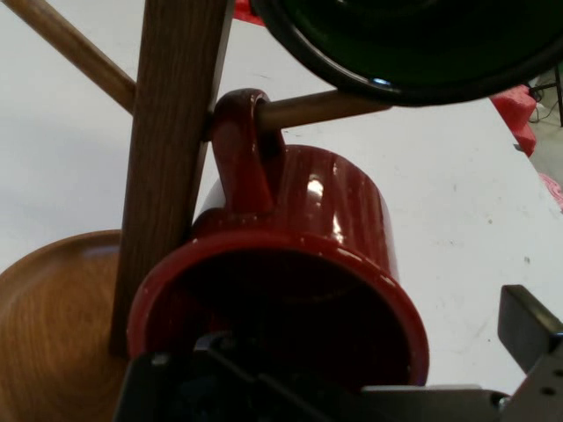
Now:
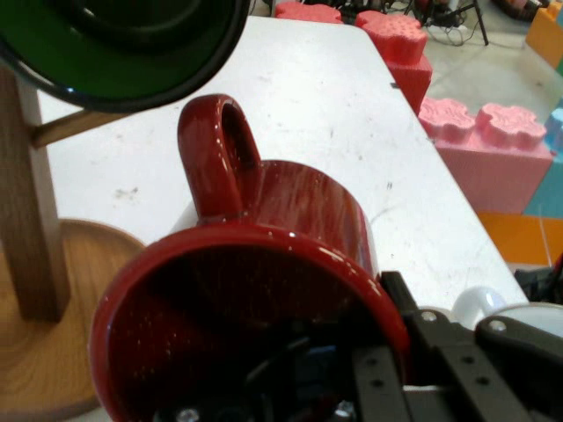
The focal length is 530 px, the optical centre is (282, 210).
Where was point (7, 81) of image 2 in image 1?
[209, 42]
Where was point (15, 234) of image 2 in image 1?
[143, 243]
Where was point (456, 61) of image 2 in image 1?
hidden
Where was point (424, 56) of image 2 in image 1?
[527, 124]
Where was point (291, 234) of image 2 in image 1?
moved
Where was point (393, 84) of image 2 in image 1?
[517, 146]
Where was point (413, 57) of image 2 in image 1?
[519, 123]
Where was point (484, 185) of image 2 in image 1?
out of view
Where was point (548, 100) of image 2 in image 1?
out of view
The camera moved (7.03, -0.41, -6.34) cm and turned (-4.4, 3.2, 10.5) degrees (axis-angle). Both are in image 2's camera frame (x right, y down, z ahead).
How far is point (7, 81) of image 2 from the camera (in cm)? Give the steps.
Same point in image 1: (209, 42)
Lens distortion: small
Corrected for the turn = (209, 42) rotated by (4.4, -3.2, -10.5) degrees = (142, 14)
Parallax in x = 142 - 7 = 135 px
Pixels from centre = 142 - 282 = -140 px
Depth = (focal length * move right - pixels from centre * move ahead) / parallax = (530 * 7.03 - (-140) * (-6.34)) / 135 = (3725.9 - 887.6) / 135 = 2838.3 / 135 = 21.0 cm
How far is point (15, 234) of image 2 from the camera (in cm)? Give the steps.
Same point in image 1: (143, 243)
Lens distortion: small
Corrected for the turn = (143, 243) rotated by (4.4, -3.2, -10.5) degrees = (116, 230)
Parallax in x = 116 - 15 = 101 px
Pixels from centre = 116 - 282 = -166 px
Depth = (focal length * move right - pixels from centre * move ahead) / parallax = (530 * 7.03 - (-166) * (-6.34)) / 101 = (3725.9 - 1052.44) / 101 = 2673.46 / 101 = 26.5 cm
